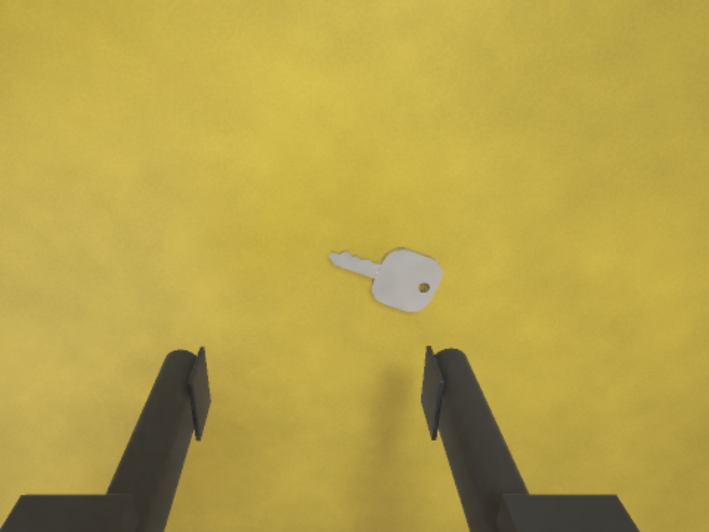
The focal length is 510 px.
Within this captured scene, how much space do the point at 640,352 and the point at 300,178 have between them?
0.145m

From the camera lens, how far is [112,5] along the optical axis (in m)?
0.143

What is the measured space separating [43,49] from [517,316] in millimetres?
182

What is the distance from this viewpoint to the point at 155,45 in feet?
0.486

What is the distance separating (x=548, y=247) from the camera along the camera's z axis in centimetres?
18.4

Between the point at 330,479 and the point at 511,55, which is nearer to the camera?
the point at 511,55

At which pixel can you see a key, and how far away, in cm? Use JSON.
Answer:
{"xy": [396, 277], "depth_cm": 18.2}

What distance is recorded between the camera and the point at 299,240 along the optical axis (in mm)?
177

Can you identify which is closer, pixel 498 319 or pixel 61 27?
pixel 61 27

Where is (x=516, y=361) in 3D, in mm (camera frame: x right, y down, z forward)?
(62, 37, 204)

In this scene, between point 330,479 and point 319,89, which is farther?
point 330,479

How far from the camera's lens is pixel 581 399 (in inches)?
8.39

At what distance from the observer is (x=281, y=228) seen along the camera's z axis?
17.5cm

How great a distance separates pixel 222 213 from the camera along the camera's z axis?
17.1cm

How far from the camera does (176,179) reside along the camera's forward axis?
0.165 meters

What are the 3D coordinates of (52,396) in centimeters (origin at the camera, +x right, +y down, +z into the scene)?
(-12.3, 5.3, 19.8)

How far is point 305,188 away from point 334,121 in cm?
2.4

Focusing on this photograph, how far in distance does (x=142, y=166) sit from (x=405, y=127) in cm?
8.6
